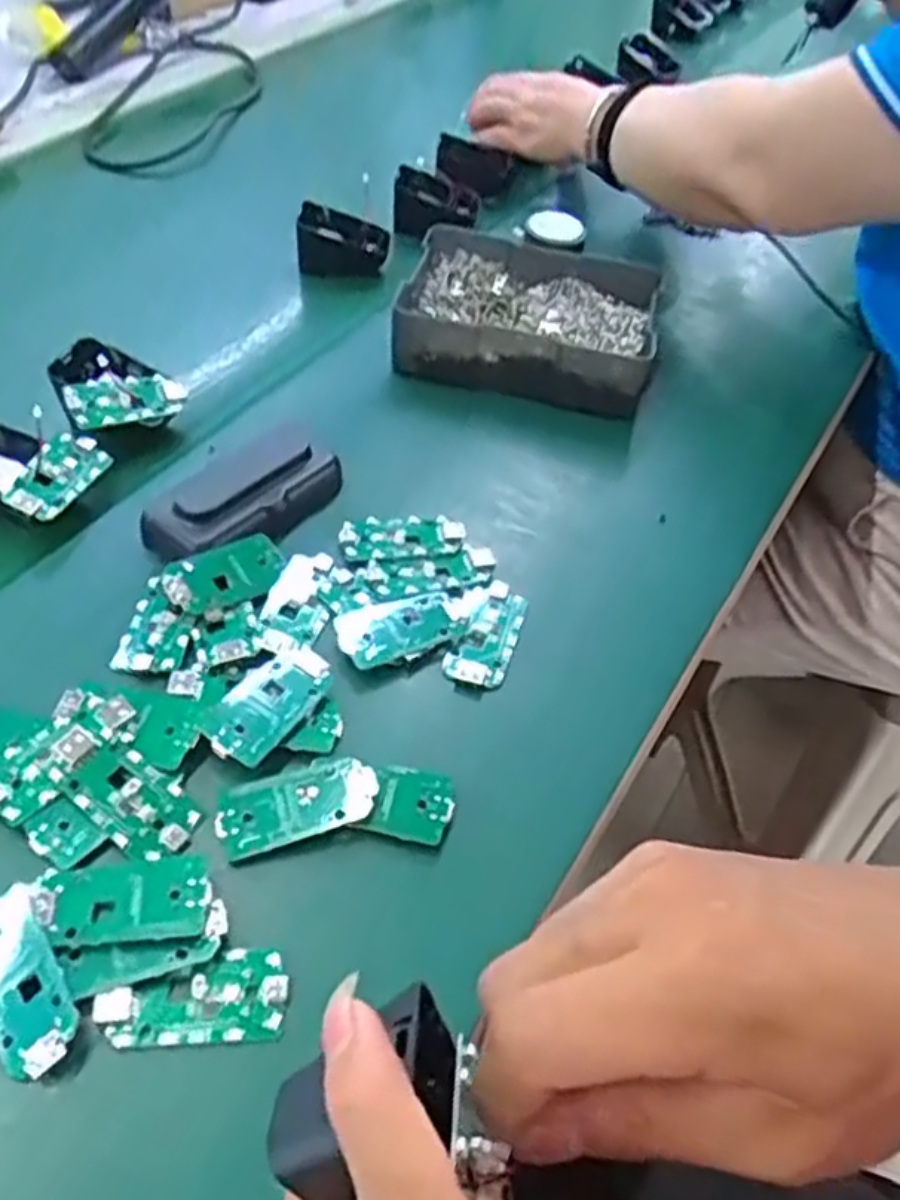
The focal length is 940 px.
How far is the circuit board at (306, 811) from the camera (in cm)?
38.3
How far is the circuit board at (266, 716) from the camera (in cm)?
41.2
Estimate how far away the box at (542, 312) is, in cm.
61.9
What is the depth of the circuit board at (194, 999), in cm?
33.4
